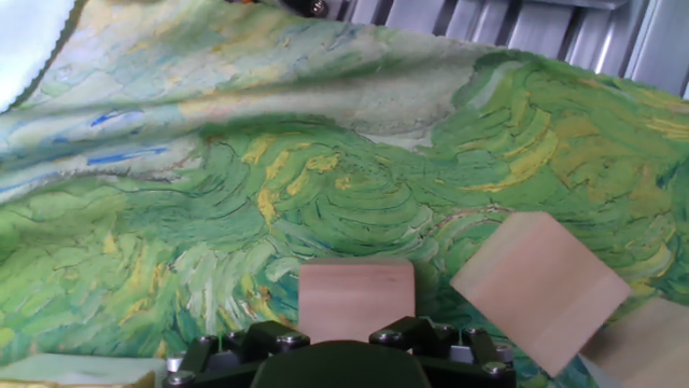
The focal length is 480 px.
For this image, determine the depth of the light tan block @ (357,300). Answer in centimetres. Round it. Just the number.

25

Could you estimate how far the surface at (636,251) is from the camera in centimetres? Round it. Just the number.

30

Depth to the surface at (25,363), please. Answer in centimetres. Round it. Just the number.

29

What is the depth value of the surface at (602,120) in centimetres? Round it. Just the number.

31

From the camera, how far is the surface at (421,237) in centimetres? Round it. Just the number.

31

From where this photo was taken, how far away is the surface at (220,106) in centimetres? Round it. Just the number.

30

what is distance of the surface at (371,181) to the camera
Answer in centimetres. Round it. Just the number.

31

